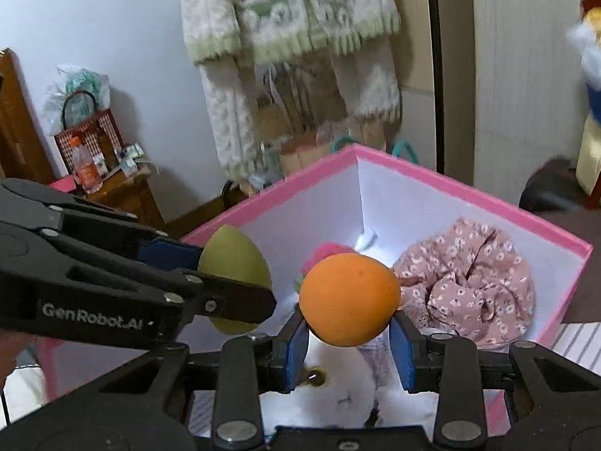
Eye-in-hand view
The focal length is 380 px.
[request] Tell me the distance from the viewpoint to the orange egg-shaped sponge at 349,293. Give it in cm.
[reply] Approximately 13.2 centimetres.
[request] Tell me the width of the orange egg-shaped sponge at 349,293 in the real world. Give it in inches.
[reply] About 1.4 inches across.
